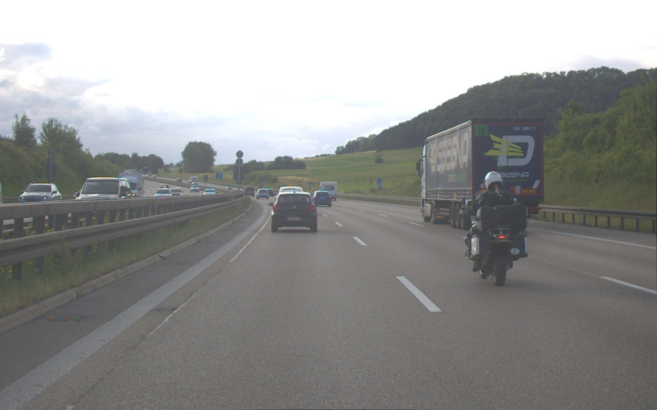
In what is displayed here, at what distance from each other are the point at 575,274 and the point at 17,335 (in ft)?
37.7

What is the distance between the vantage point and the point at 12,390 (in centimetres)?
878

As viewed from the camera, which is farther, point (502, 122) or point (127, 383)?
point (502, 122)

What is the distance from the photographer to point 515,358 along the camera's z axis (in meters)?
10.5

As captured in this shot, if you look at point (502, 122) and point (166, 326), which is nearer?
point (166, 326)

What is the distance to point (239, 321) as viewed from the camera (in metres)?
13.6

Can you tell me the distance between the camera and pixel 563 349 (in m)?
11.3

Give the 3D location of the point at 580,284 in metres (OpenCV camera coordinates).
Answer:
(4.06, 1.33, 18.73)

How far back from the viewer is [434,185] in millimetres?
56695

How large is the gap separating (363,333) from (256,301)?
12.1ft

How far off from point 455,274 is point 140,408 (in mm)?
13330

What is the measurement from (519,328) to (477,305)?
102 inches

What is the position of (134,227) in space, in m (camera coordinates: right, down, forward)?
(-3.89, 0.54, 23.77)

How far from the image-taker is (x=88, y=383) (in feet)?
30.1

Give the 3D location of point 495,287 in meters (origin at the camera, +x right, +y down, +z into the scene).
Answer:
(2.63, 1.34, 18.23)

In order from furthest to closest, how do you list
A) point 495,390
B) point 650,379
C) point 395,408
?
point 650,379 → point 495,390 → point 395,408

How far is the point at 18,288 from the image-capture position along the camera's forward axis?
1516 centimetres

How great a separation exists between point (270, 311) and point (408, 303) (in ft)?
6.85

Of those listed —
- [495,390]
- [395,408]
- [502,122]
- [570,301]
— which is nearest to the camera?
[395,408]

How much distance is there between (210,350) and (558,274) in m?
10.8

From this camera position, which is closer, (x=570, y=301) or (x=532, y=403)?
(x=532, y=403)

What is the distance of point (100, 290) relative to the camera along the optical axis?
16852 millimetres

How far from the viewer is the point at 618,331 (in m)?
12.6
